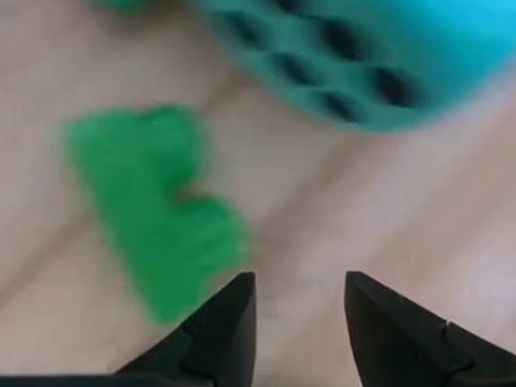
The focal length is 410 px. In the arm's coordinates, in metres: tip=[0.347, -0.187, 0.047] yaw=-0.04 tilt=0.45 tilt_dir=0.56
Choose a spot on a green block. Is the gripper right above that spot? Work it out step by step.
Green block: pixel (155, 219)
Going straight down, the gripper lands at: (234, 250)
Error right in the picture ~ -0.033 m
Error up in the picture ~ 0.016 m
Picture right, in the arm's axes = (cos(yaw), sin(yaw)) = (cos(-0.04), sin(-0.04)) = (0.999, -0.040)
Picture up, in the arm's axes = (-sin(yaw), cos(yaw)) = (0.040, 0.999)
Move = error right * picture right + error up * picture up = -0.033 * (0.999, -0.040) + 0.016 * (0.040, 0.999) = (-0.032, 0.017) m
New position = tip + move = (0.347, -0.187) + (-0.032, 0.017) = (0.315, -0.170) m
Length of the move = sqrt((-0.032)**2 + 0.017**2) = 0.036 m
Lined up (within 0.02 m)? 0.036 >= 0.02, so no
